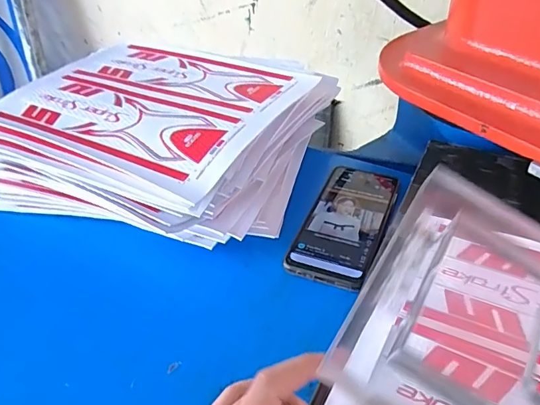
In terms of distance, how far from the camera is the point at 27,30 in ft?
4.66

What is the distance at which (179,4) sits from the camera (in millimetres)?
1257

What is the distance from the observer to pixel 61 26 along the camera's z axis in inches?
62.39

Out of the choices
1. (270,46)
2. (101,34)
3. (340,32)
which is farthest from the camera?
(101,34)

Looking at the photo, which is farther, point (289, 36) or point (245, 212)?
point (289, 36)

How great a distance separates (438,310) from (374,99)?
83.7 centimetres

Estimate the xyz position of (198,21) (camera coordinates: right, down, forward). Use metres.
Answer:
(-0.203, -0.513, 1.262)

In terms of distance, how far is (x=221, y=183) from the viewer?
1.340 feet

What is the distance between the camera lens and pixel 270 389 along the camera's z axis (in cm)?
22.1

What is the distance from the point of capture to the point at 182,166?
41.7 centimetres

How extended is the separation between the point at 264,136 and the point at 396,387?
0.27 meters

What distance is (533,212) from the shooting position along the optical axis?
0.42 m

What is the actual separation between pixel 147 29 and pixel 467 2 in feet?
3.68

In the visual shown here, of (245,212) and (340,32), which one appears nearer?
(245,212)

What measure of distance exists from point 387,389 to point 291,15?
3.185 feet

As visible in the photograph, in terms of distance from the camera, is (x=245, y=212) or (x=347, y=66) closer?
(x=245, y=212)

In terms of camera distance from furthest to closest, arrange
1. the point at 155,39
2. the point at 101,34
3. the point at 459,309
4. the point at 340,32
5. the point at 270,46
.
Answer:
the point at 101,34
the point at 155,39
the point at 270,46
the point at 340,32
the point at 459,309

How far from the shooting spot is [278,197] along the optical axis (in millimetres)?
480

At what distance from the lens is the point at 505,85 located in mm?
443

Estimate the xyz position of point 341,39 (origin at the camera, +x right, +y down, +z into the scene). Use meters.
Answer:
(0.166, -0.380, 1.022)

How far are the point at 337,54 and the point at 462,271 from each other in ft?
2.63

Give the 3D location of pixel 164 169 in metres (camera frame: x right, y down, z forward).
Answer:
(-0.098, -0.031, 0.416)

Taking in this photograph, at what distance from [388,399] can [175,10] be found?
1254mm
